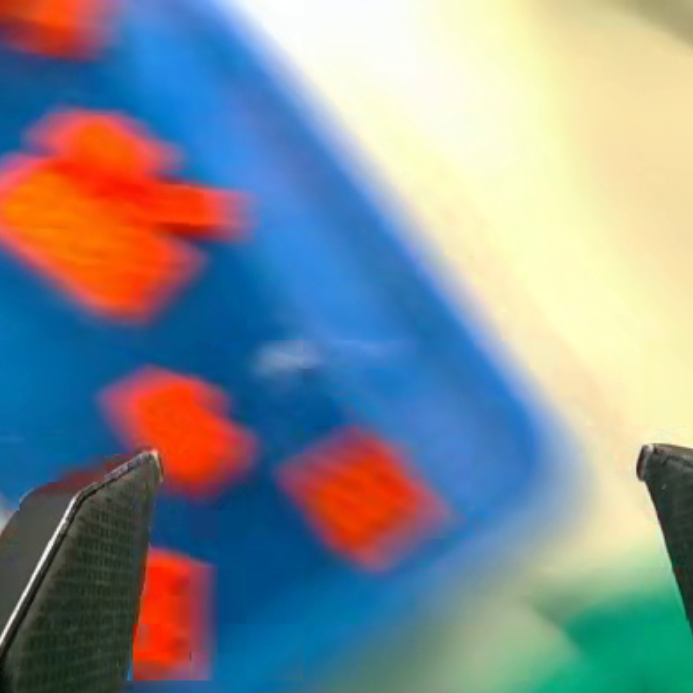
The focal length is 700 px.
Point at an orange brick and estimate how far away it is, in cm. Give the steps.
Position in the image: (351, 486)
Opposite edges: (319, 445), (405, 551)
Apparent span = sqrt((405 - 319)**2 + (551 - 445)**2) = 136 px
True span ~ 3.9 cm
Distance from the camera = focal length * true span / apparent span = 700 * 3.9 / 136 = 20.1 cm
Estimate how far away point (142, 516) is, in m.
0.10
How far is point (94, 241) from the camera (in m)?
0.22
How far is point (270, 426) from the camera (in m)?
0.20
